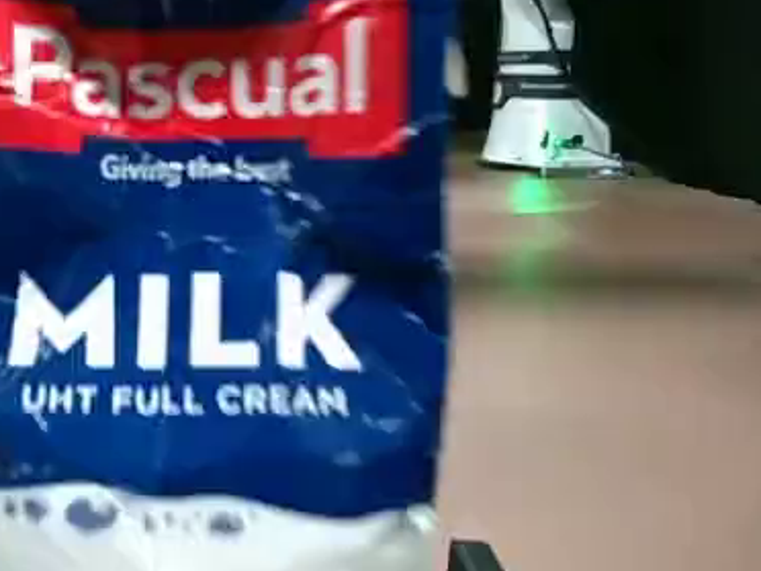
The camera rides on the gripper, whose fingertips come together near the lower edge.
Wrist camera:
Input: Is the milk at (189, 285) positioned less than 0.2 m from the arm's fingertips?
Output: Yes.
